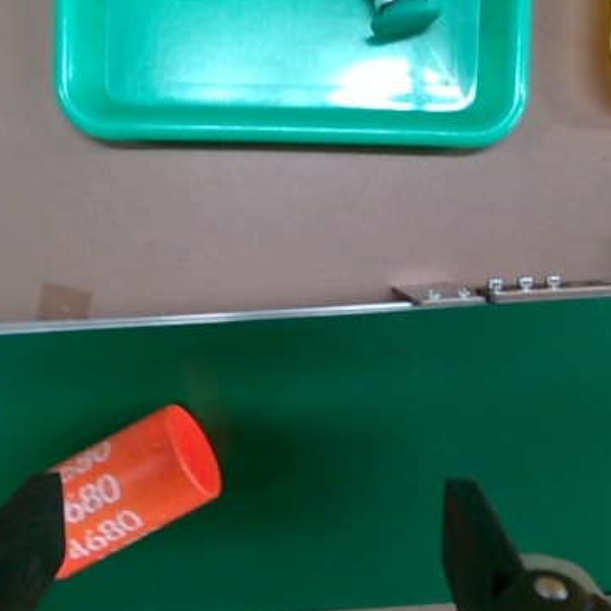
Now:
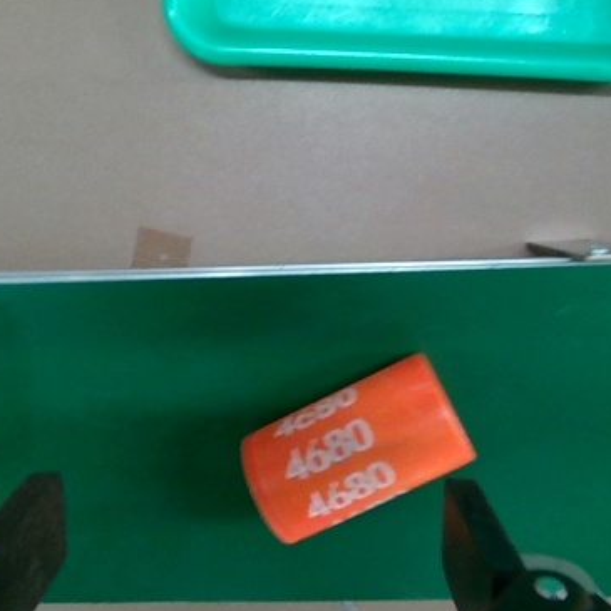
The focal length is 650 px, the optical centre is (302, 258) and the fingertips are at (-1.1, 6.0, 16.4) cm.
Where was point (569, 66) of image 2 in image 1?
[415, 133]
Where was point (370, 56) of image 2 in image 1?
[243, 129]
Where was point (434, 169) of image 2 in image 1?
[306, 224]
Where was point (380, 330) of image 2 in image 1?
[240, 371]
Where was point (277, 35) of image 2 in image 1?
[160, 112]
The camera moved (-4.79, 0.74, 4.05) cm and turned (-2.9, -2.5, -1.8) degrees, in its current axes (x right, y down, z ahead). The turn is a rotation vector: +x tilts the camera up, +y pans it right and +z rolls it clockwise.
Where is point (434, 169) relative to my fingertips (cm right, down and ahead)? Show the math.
Match in image 1: (306, 224)
Lens distortion: small
Corrected for the turn = (306, 224) rotated by (2.9, 2.5, 1.8) degrees = (336, 191)
Disparity in x = 336 - 434 = -98 px
Pixels from centre = 336 - 302 = 34 px
Depth = (focal length * move right - pixels from centre * move ahead) / disparity = (650 * (-4.79) - 34 * 4.05) / (-98) = (-3113.5 - 137.7) / (-98) = -3251.2 / (-98) = 33.2 cm
Right of the camera = (x - centre x) * depth / focal length = (434 - 302) * 33.2 / 650 = 6.7 cm
Down from the camera = (y - centre y) * depth / focal length = (169 - 258) * 33.2 / 650 = -4.5 cm
Offset = (right, down, depth) - fingertips = (6.7, -4.5, 33.2) - (-1.1, 6.0, 16.4) = (7.8, -10.5, 16.8) cm
Is that point where the fingertips would close? no
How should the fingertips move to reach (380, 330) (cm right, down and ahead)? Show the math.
Match in image 1: (240, 371)
Lens distortion: small
Corrected for the turn = (240, 371) rotated by (2.9, 2.5, 1.8) degrees = (266, 336)
Disparity in x = 266 - 380 = -114 px
Pixels from centre = 266 - 302 = -36 px
Depth = (focal length * move right - pixels from centre * move ahead) / disparity = (650 * (-4.79) - (-36) * 4.05) / (-114) = (-3113.5 - (-145.8)) / (-114) = -2967.7 / (-114) = 26.0 cm
Right of the camera = (x - centre x) * depth / focal length = (380 - 302) * 26.0 / 650 = 3.1 cm
Down from the camera = (y - centre y) * depth / focal length = (330 - 258) * 26.0 / 650 = 2.9 cm
Offset = (right, down, depth) - fingertips = (3.1, 2.9, 26.0) - (-1.1, 6.0, 16.4) = (4.2, -3.1, 9.6) cm
Is that point where the fingertips would close? no
